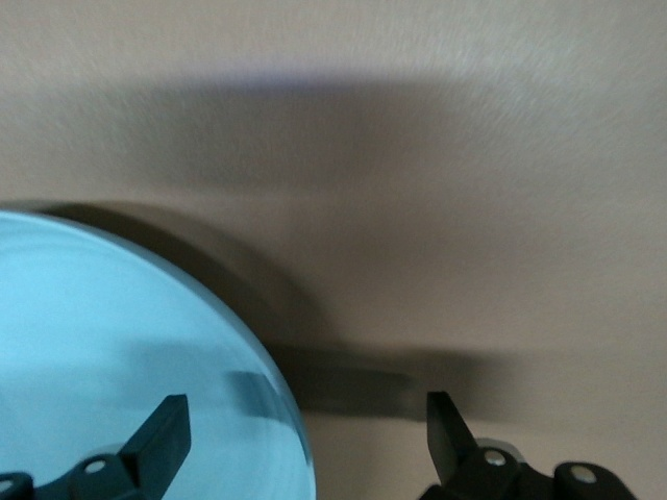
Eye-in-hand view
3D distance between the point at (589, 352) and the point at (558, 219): 0.051 m.
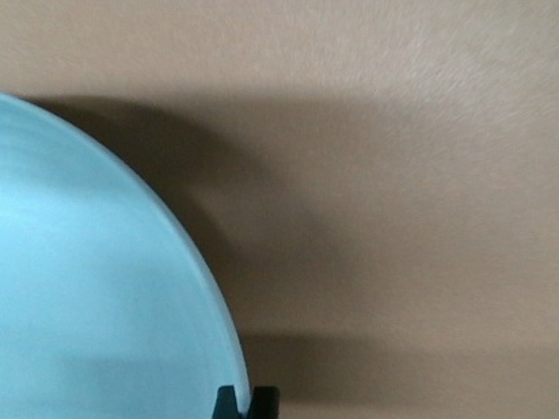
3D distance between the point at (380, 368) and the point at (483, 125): 0.089 m.
